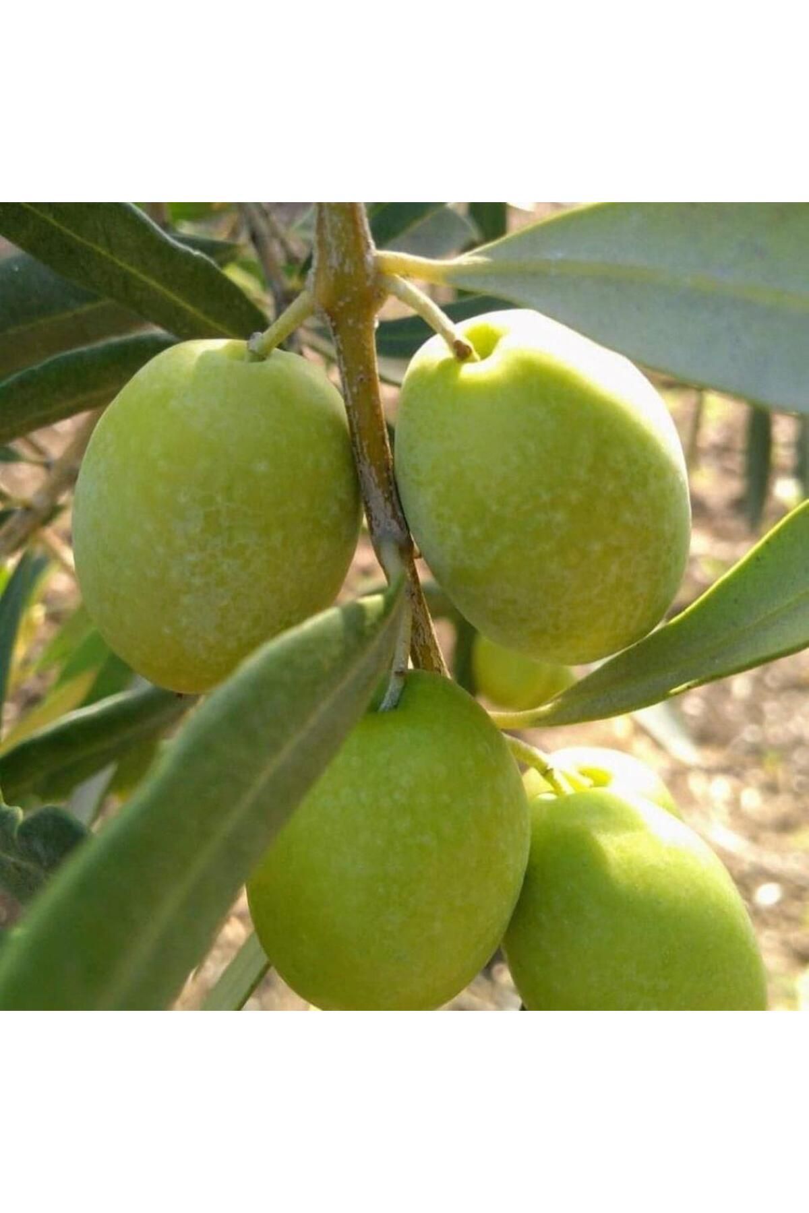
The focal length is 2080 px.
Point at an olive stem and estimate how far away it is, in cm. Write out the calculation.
Position in the image: (362, 395)
Opposite edges: (329, 203), (423, 668)
Apparent size = √((423 - 329)² + (668 - 203)²) = 474 px
Real size ≈ 3.5 cm
Distance = focal length × real size / apparent size = 2080 × 3.5 / 474 = 15.4 cm
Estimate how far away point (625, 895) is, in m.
0.15
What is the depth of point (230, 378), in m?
0.15
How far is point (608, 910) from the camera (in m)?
0.15
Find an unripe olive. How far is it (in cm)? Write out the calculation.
Position in the image: (214, 509)
Opposite edges: (153, 680), (274, 351)
Apparent size = √((274 - 153)² + (680 - 351)²) = 351 px
Real size ≈ 2.5 cm
Distance = focal length × real size / apparent size = 2080 × 2.5 / 351 = 14.8 cm
